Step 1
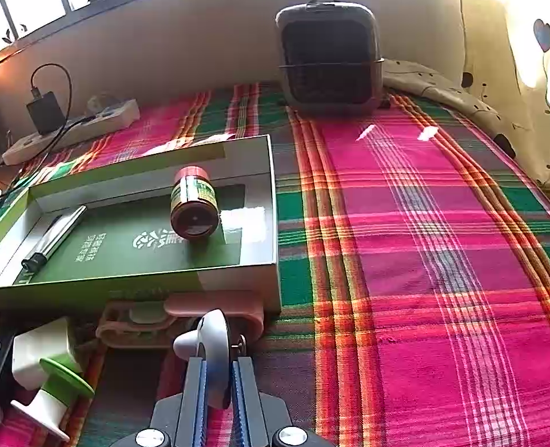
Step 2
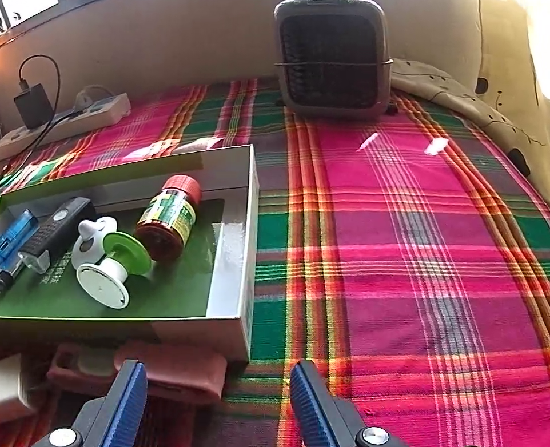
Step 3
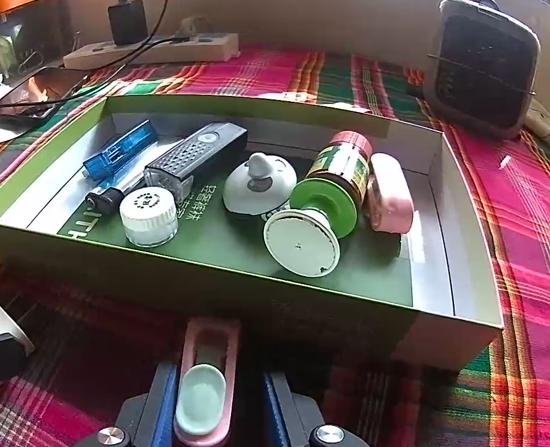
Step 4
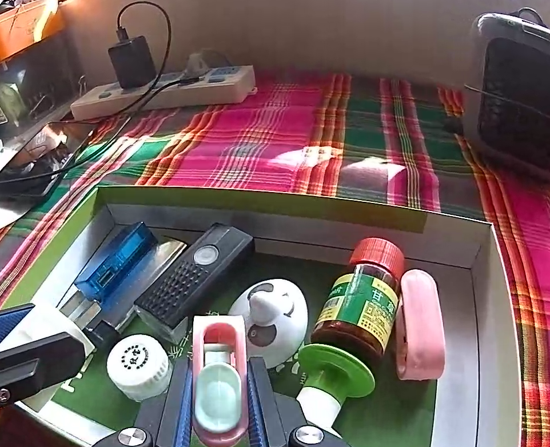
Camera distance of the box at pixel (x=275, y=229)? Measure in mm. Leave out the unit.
200

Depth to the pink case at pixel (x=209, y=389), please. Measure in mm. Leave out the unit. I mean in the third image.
100

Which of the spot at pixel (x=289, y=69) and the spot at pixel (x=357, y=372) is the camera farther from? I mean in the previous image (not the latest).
spot at pixel (x=289, y=69)

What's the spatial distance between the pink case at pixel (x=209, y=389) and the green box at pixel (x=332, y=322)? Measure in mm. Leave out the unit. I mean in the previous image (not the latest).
49

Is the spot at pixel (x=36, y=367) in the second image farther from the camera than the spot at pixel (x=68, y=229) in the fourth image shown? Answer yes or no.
No

